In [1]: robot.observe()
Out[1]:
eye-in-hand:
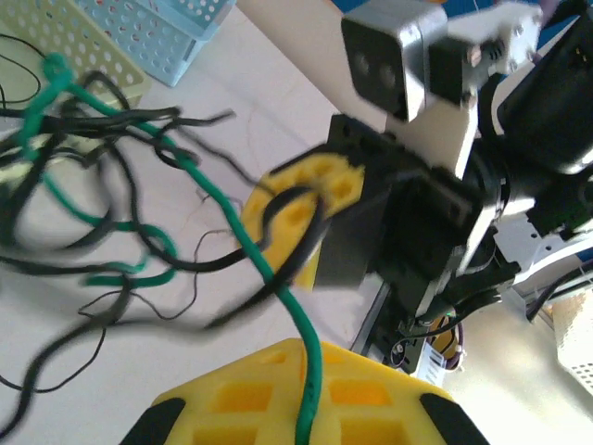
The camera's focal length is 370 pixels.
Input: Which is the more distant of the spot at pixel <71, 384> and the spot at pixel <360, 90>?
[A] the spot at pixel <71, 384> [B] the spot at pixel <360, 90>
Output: [A]
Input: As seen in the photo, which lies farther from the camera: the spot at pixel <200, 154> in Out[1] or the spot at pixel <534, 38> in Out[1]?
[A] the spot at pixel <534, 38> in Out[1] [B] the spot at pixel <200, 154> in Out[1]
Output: [B]
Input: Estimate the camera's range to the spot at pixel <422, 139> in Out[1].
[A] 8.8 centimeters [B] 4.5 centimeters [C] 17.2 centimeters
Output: [C]
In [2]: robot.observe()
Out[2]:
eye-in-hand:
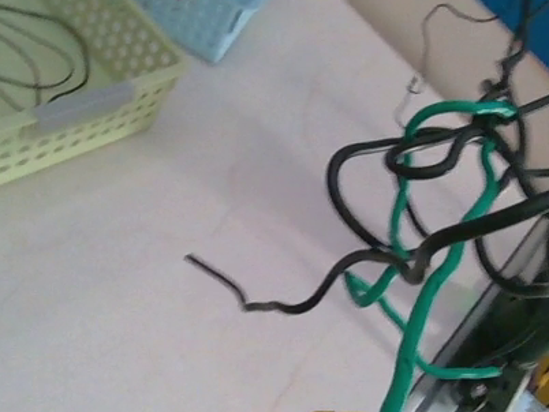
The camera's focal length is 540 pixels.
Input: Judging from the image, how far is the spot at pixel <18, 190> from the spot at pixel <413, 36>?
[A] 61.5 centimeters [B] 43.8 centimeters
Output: [A]
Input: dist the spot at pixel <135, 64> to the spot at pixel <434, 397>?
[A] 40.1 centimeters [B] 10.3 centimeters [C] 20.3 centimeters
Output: [A]
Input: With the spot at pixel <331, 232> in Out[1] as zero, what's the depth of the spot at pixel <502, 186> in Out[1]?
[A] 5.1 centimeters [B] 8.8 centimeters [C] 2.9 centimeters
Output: [A]
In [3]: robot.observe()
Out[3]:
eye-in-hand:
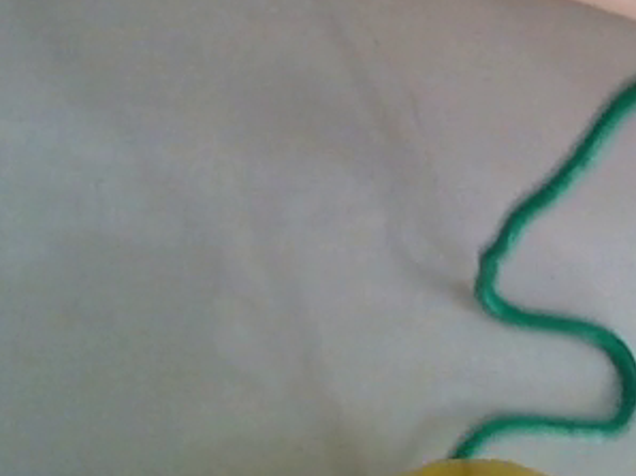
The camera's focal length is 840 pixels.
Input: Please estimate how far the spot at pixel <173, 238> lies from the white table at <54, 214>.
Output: 1.4 centimeters
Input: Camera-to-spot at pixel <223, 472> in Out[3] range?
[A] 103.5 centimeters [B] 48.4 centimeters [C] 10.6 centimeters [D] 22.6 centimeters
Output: [C]
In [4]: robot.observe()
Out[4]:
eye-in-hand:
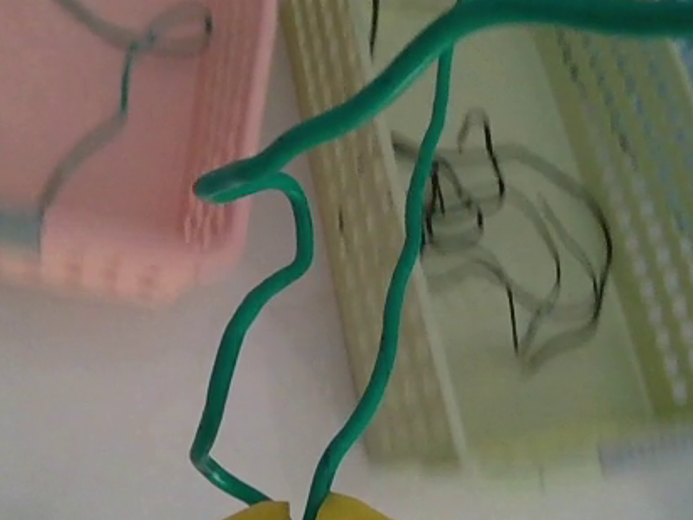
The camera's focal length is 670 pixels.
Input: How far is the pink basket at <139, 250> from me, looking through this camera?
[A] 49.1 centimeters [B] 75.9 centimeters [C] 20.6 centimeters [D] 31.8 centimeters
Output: [C]
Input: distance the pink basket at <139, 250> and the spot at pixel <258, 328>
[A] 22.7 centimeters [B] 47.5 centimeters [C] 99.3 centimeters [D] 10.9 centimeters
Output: [D]
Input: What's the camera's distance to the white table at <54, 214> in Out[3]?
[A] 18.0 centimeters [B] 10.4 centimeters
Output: [B]
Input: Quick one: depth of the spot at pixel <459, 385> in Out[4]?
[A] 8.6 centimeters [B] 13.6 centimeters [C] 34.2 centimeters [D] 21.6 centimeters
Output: [C]
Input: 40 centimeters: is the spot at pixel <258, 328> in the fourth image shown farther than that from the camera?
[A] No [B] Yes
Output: [A]
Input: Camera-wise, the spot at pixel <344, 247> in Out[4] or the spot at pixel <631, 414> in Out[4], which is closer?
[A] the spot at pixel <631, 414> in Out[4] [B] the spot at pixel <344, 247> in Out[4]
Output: [B]
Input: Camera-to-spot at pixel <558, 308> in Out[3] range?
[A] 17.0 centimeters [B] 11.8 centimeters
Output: [B]
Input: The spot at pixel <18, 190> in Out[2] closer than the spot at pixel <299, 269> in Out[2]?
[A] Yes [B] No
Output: [A]
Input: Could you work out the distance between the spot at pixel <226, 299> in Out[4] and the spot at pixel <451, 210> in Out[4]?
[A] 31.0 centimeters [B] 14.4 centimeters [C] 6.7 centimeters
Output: [B]
